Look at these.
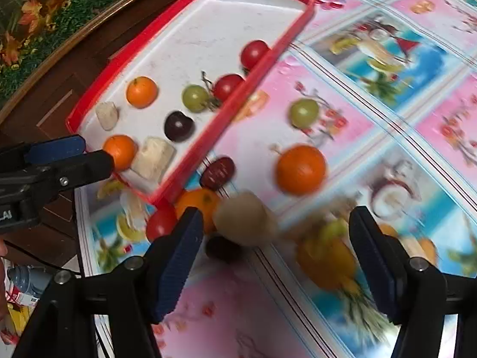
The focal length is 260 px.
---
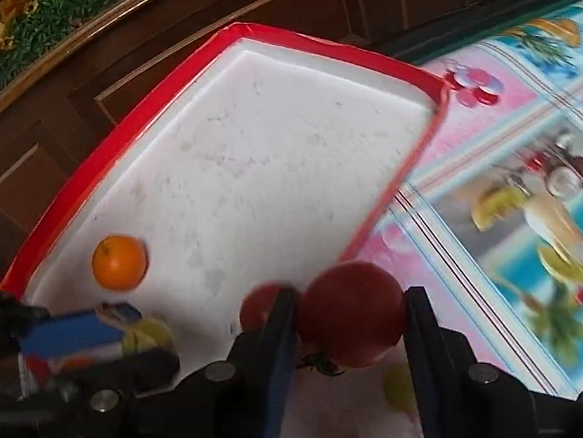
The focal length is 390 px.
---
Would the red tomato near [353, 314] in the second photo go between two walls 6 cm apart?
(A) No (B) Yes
B
